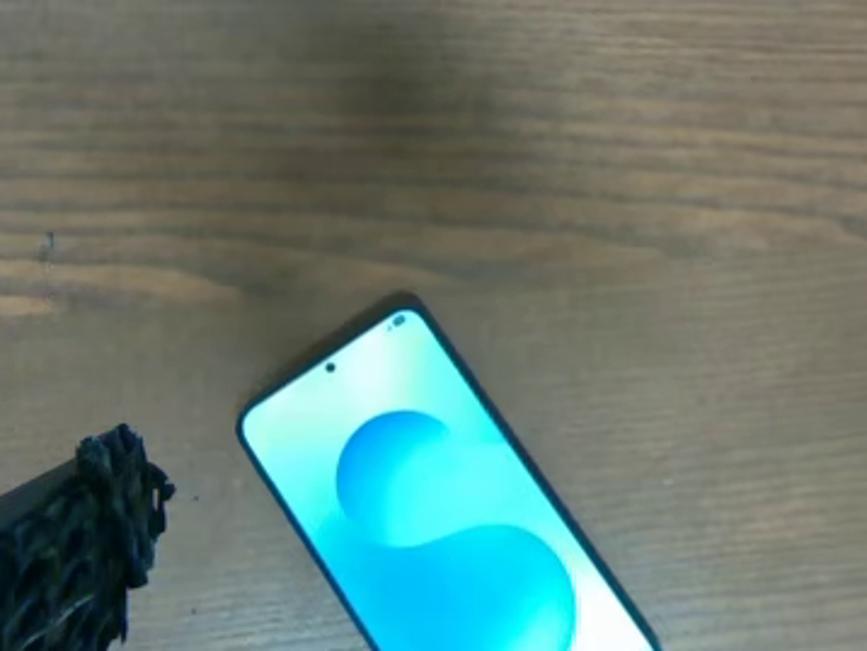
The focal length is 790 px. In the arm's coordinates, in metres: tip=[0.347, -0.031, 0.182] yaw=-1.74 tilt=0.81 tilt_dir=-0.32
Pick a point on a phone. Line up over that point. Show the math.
Phone: pixel (441, 526)
Where the gripper would land: (435, 497)
Offset right in the image ≈ 0.003 m
Offset up in the image ≈ -0.009 m
Image right, in the arm's axes = (cos(yaw), sin(yaw)) = (cos(-1.74), sin(-1.74)) = (-0.168, -0.986)
Image up, in the arm's axes = (-sin(yaw), cos(yaw)) = (0.986, -0.168)
Move = offset right · image right + offset up · image up = 0.003 · (-0.168, -0.986) + (-0.009) · (0.986, -0.168) = (-0.009, -0.001) m
Goal = tip + move = (0.347, -0.031) + (-0.009, -0.001) = (0.338, -0.032) m
Length of the move = √((-0.009)² + (-0.001)²) = 0.009 m
Lined up already (within 0.02 m)? 0.009 < 0.02, so yes
